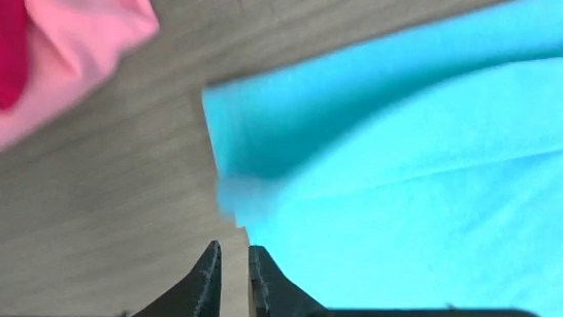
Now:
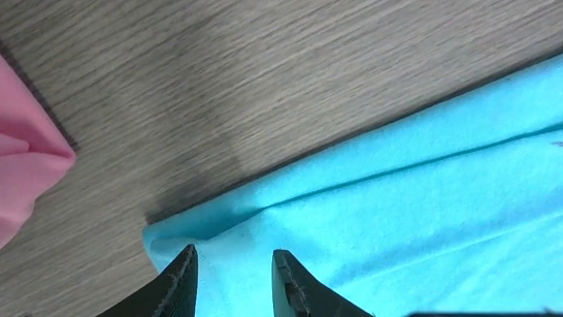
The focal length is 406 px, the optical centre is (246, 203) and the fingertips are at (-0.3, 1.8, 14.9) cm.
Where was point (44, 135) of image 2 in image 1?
[139, 2]
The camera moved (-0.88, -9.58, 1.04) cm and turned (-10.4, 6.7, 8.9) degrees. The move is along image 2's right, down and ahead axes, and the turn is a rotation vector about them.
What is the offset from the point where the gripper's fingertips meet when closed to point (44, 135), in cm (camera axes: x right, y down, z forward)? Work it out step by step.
Match in image 1: (139, 2)
Lens distortion: small
Without the rotation = (139, 2) rotated by (10.4, -6.7, -8.9) degrees = (29, -85)
Shift in y = -85 − 135 = -220 px
Pixels from centre = -85 − 203 = -288 px
Depth = (focal length × move down − pixels from centre × move ahead) ÷ shift = (406 × (-9.58) − (-288) × 1.04) ÷ (-220) = (-3889.48 − (-299.52)) ÷ (-220) = -3589.96 ÷ (-220) = 16.3 cm
Right of the camera = (x − centre x) × depth ÷ focal length = (44 − 246) × 16.3 ÷ 406 = -8.1 cm
Down from the camera = (y − centre y) × depth ÷ focal length = (135 − 203) × 16.3 ÷ 406 = -2.7 cm
From the fingertips = (right, down, depth) − fingertips = (-8.1, -2.7, 16.3) − (-0.3, 1.8, 14.9) = (-7.8, -4.5, 1.4) cm
Between the fingers? no
